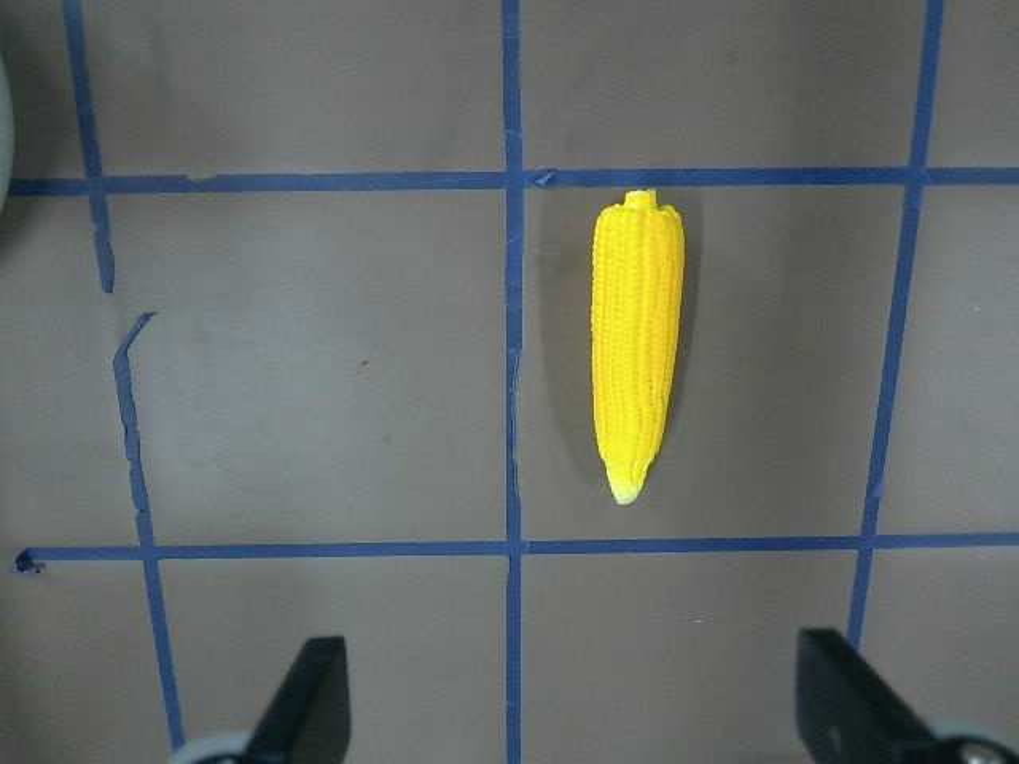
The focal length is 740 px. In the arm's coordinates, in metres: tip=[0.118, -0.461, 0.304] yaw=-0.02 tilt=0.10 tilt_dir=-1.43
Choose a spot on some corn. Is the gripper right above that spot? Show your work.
Corn: at (639, 234)
Going straight down, the gripper lands at: (527, 376)
Gap right in the image ≈ 0.060 m
Gap up in the image ≈ 0.086 m
Image right, in the arm's axes = (cos(yaw), sin(yaw)) = (cos(-0.02), sin(-0.02)) = (1.000, -0.020)
Image up, in the arm's axes = (-sin(yaw), cos(yaw)) = (0.020, 1.000)
Move = gap right × image right + gap up × image up = 0.060 × (1.000, -0.020) + 0.086 × (0.020, 1.000) = (0.062, 0.085) m
Target = tip + move = (0.118, -0.461) + (0.062, 0.085) = (0.180, -0.376) m
Length of the move = √(0.062² + 0.085²) = 0.105 m
Lined up (within 0.02 m)? 0.105 ≥ 0.02, so no
